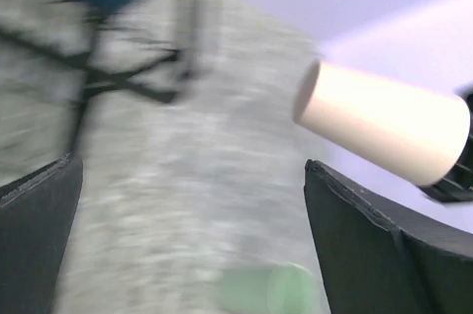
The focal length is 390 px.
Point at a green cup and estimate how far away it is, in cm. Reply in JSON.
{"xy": [273, 294], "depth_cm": 50.8}
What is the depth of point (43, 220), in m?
0.115
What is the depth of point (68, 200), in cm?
13.5
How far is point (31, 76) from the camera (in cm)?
45.9
